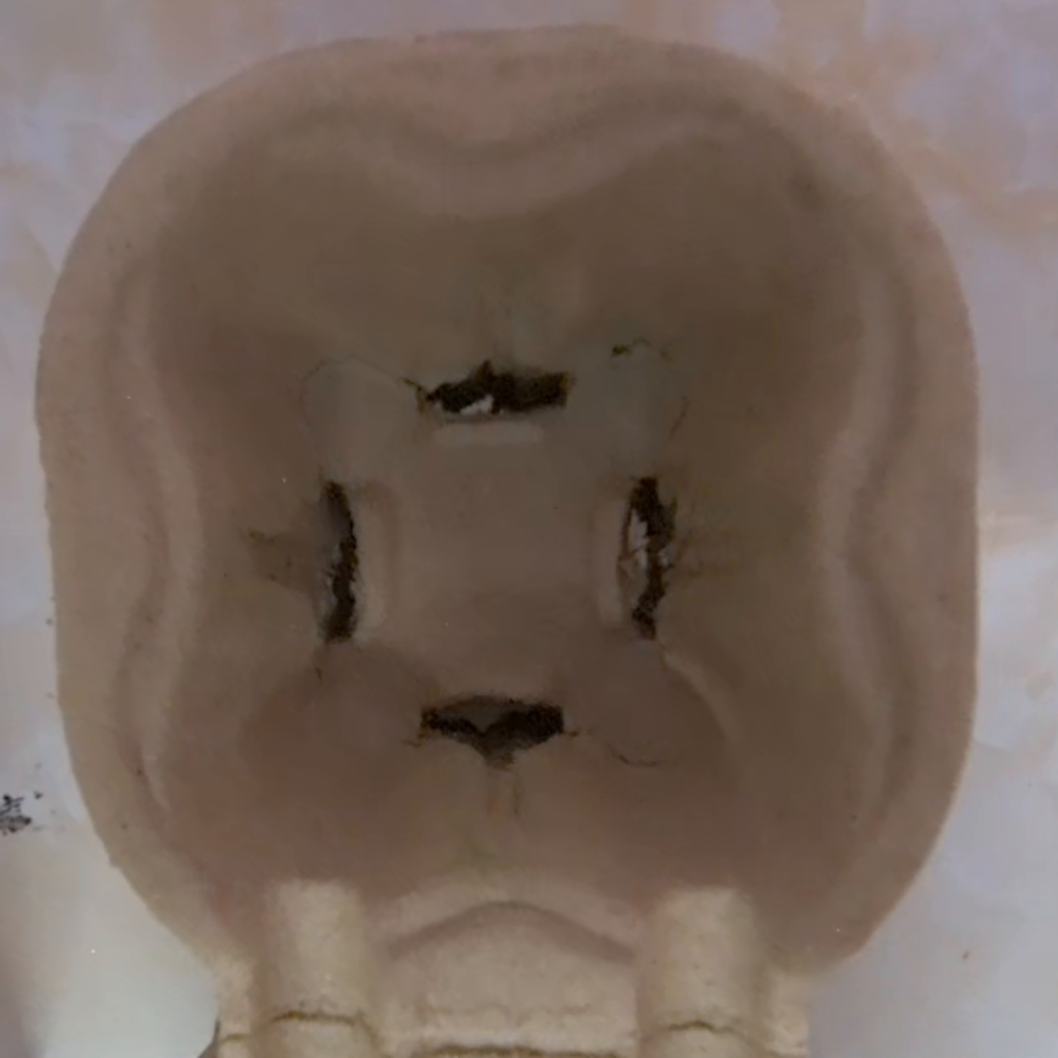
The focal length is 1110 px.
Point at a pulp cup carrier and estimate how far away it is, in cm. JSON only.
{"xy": [508, 559], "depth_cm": 17.9}
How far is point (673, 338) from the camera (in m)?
0.155
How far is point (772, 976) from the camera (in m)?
0.134
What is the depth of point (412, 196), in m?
0.137
